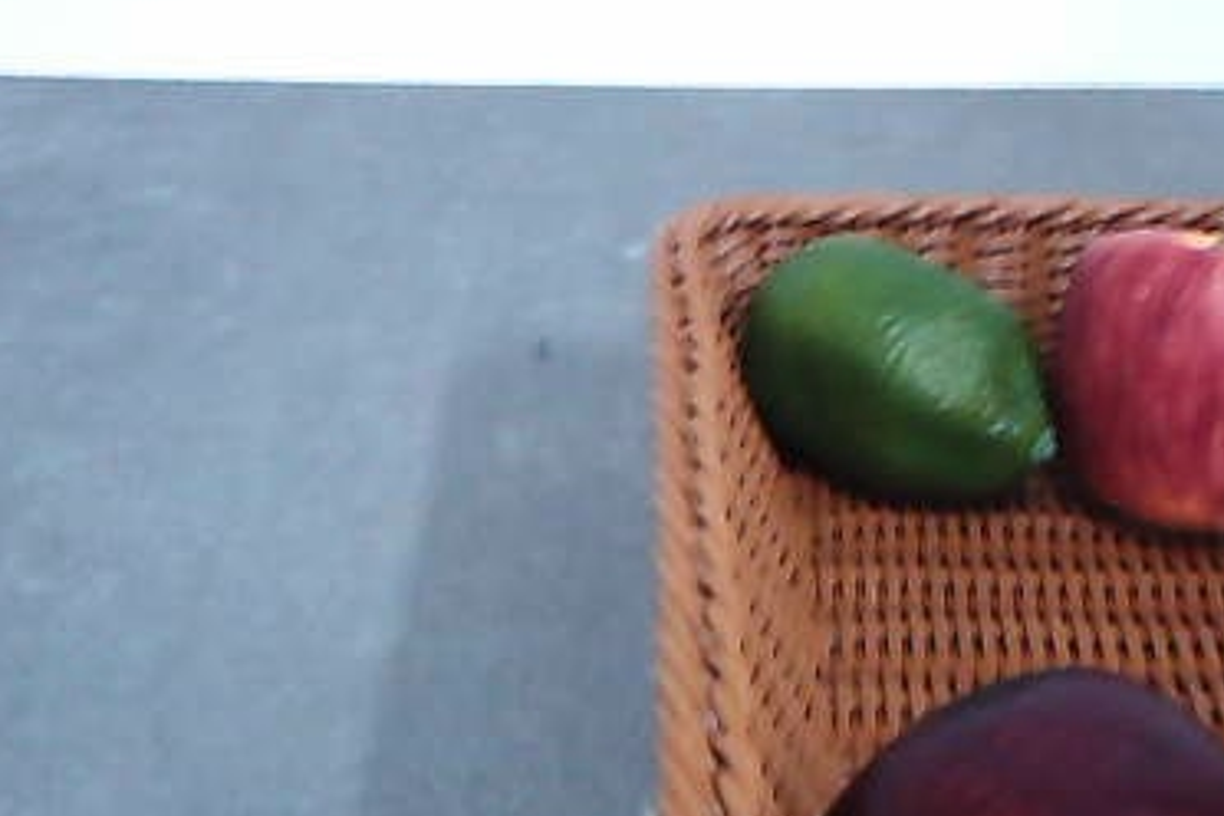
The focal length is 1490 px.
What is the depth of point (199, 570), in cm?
36.4
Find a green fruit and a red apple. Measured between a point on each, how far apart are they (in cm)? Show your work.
Green fruit: at (890, 370), depth ~ 34.5 cm
Red apple: at (1219, 353), depth ~ 32.2 cm
Offset across the image ~ 6.8 cm
Depth offset = 34.5 - 32.2 = 2.3 cm
Straight-line distance = sqrt(offset across the image**2 + depth offset**2) = sqrt(6.8**2 + 2.3**2) = 7.2 cm
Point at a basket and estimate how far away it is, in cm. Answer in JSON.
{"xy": [824, 616], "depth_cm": 33.2}
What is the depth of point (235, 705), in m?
0.32
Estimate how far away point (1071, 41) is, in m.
0.69
